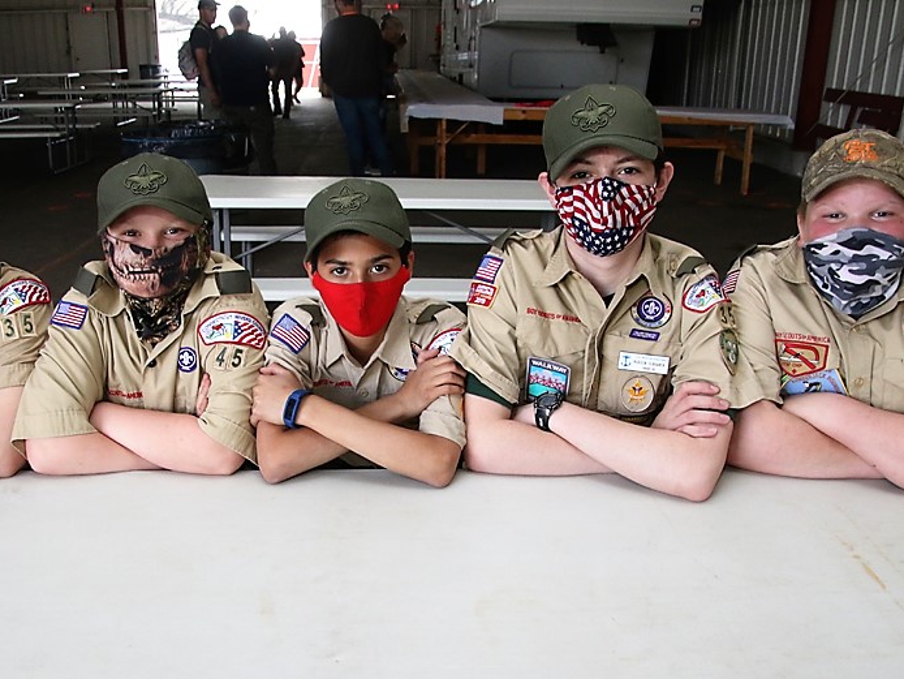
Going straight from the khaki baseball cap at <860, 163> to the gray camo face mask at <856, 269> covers 0.16 m.
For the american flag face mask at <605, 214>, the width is 0.14 m.
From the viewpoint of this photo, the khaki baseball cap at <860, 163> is 1.61 m away.
